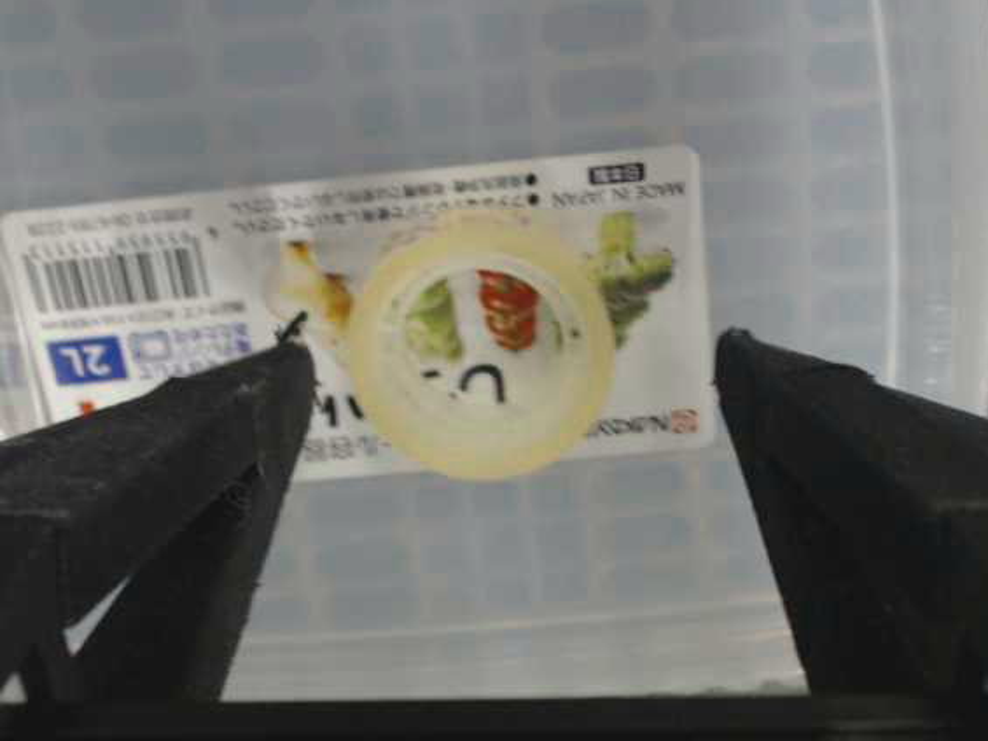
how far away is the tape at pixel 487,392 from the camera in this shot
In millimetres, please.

Roughly 193 millimetres.

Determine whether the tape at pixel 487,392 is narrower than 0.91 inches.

nope

